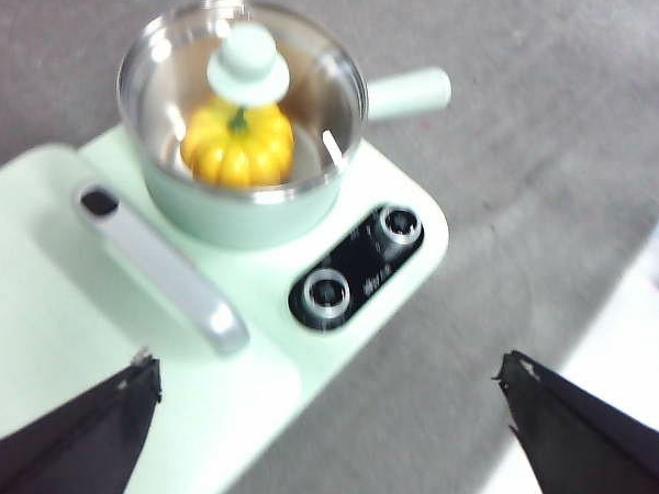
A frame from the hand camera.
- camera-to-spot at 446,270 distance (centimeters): 45.6
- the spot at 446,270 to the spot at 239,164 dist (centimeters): 22.0
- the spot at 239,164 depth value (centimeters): 33.7
